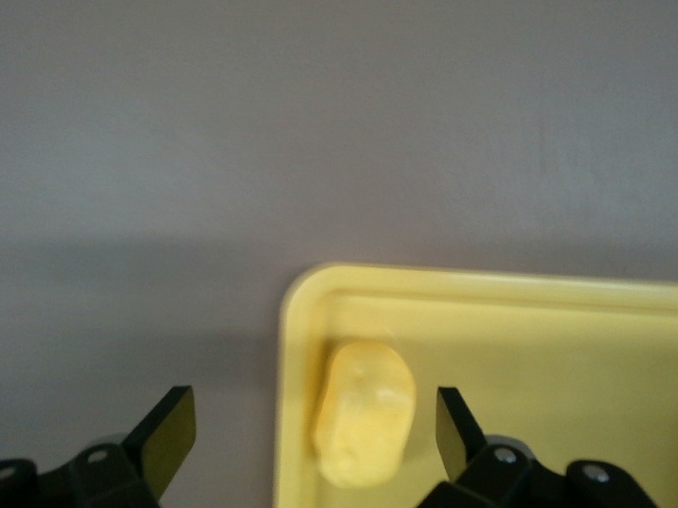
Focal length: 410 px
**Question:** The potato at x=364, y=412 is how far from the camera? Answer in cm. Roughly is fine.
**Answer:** 25 cm

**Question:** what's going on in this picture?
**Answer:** a black two-fingered gripper is over a grey surface and the corner of a yellow tray, which has a smooth, lumpy yellow object in it.

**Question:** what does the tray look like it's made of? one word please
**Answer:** plastic

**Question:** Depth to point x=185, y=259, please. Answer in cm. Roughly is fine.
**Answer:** 30 cm

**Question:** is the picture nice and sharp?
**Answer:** no, it's a bit blurry and rather dim.

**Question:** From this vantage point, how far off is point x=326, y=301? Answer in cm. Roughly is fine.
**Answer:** 29 cm

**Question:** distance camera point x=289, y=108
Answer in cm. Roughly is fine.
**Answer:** 28 cm

